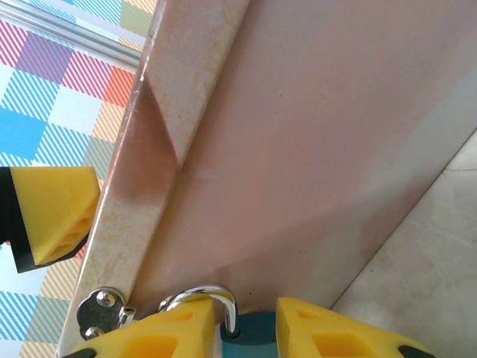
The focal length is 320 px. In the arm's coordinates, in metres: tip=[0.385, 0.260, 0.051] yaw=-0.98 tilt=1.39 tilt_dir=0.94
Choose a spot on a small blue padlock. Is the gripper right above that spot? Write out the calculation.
Small blue padlock: at (248, 354)
Where the gripper would land: (244, 313)
Offset right in the picture ≈ -0.012 m
Offset up in the picture ≈ -0.007 m
Picture right, in the arm's axes = (cos(yaw), sin(yaw)) = (cos(-0.98), sin(-0.98)) = (0.557, -0.830)
Picture up, in the arm's axes = (-sin(yaw), cos(yaw)) = (0.830, 0.557)
Move = offset right · picture right + offset up · picture up = -0.012 · (0.557, -0.830) + (-0.007) · (0.830, 0.557) = (-0.012, 0.006) m
Target = tip + move = (0.385, 0.260) + (-0.012, 0.006) = (0.373, 0.266) m
Distance to move = √((-0.012)² + 0.006²) = 0.013 m
Lined up (within 0.02 m)? 0.013 < 0.02, so yes
